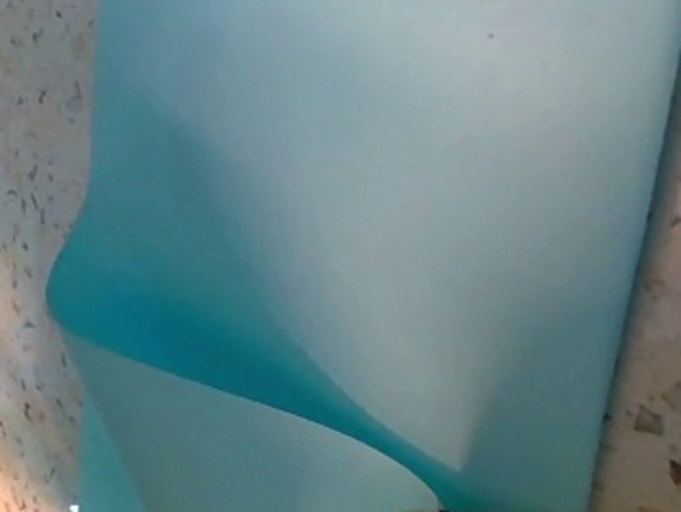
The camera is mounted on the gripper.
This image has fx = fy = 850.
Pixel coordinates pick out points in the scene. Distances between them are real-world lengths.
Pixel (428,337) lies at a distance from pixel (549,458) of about 20 mm.
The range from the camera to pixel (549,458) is 90 mm.
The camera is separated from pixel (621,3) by 79 mm.
